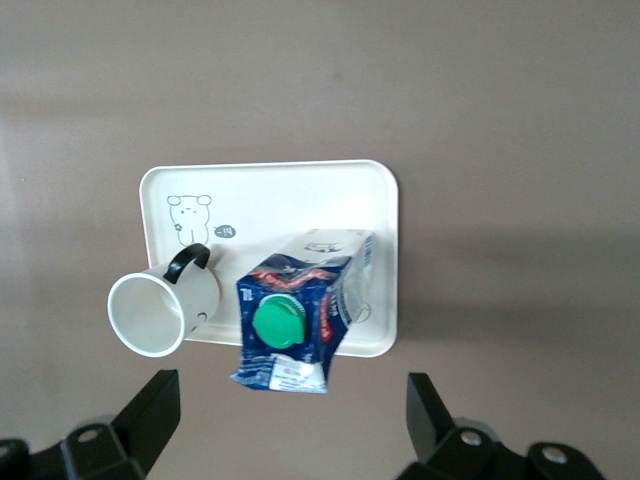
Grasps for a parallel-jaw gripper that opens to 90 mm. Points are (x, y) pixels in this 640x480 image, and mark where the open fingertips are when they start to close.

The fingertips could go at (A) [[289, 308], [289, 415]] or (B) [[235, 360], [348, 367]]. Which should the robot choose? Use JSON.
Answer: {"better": "B", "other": "finger_hits_object"}

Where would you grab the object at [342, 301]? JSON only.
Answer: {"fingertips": [[234, 324], [352, 337]]}

